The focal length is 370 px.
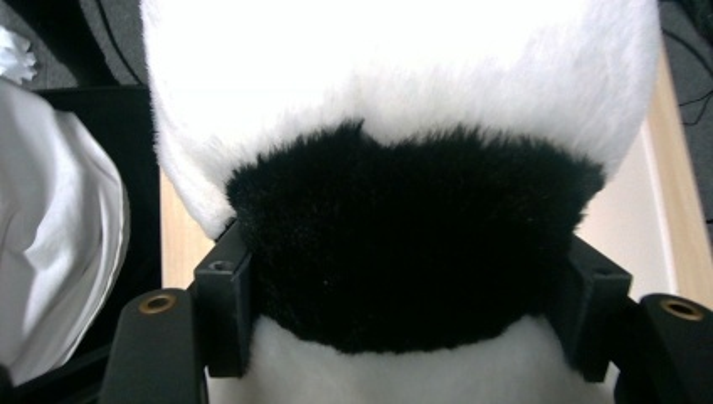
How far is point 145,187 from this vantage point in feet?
1.479

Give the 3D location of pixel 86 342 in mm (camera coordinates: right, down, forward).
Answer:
(-304, 158, 408)

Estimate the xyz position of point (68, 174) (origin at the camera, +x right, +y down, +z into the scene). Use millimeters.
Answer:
(-302, -29, 380)

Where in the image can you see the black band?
(412,244)

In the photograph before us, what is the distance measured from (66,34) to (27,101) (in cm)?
15.1

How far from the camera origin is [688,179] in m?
0.431

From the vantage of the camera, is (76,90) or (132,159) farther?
(76,90)

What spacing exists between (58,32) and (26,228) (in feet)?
0.936

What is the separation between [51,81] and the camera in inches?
39.81

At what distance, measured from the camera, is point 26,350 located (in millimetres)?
362

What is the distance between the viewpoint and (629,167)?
16.67 inches

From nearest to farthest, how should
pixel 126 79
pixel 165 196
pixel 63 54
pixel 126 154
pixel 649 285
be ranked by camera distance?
pixel 165 196, pixel 649 285, pixel 126 154, pixel 63 54, pixel 126 79

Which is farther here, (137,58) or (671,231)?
(137,58)

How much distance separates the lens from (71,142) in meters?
0.408

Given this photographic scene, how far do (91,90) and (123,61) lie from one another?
60.2 centimetres

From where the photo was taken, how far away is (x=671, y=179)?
1.405 feet

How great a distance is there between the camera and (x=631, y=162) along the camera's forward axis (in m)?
0.425

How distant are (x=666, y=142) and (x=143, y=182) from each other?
63.8 centimetres
